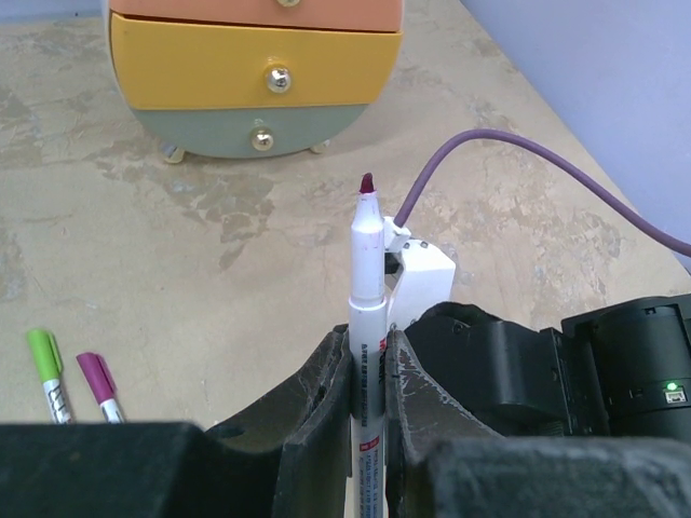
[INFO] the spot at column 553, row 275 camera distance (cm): 55.1
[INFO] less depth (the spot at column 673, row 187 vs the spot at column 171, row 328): spot at column 171, row 328
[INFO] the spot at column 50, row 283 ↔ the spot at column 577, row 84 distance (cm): 73.4
